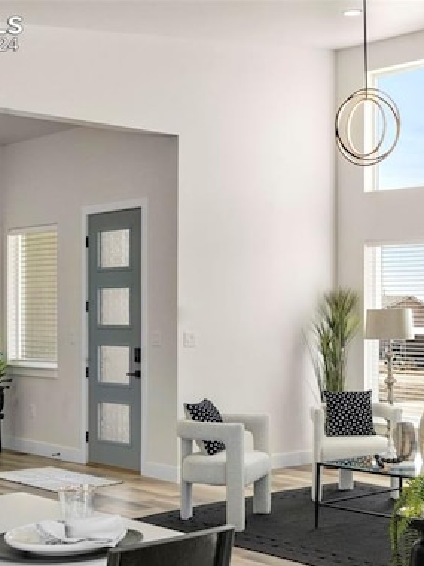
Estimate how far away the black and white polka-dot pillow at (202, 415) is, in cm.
628.9
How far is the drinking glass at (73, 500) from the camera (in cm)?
229.3
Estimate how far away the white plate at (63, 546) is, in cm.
216.4
